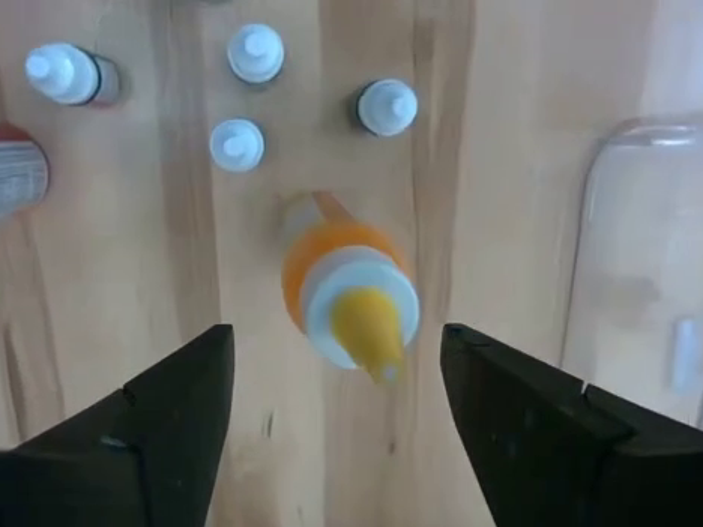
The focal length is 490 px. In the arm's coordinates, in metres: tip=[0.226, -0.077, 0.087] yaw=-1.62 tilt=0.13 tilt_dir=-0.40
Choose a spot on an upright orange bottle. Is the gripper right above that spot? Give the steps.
Upright orange bottle: at (346, 298)
Going straight down, the gripper lands at: (348, 351)
Offset right in the picture ~ -0.001 m
Offset up in the picture ~ 0.013 m
Picture right, in the arm's axes = (cos(yaw), sin(yaw)) = (cos(-1.62), sin(-1.62)) = (-0.049, -0.999)
Picture up, in the arm's axes = (-sin(yaw), cos(yaw)) = (0.999, -0.049)
Move = offset right * picture right + offset up * picture up = -0.001 * (-0.049, -0.999) + 0.013 * (0.999, -0.049) = (0.013, 0.000) m
New position = tip + move = (0.226, -0.077) + (0.013, 0.000) = (0.239, -0.077) m
Length of the move = sqrt(0.013**2 + 0.000**2) = 0.013 m
Lined up (within 0.02 m)? 0.013 < 0.02, so yes
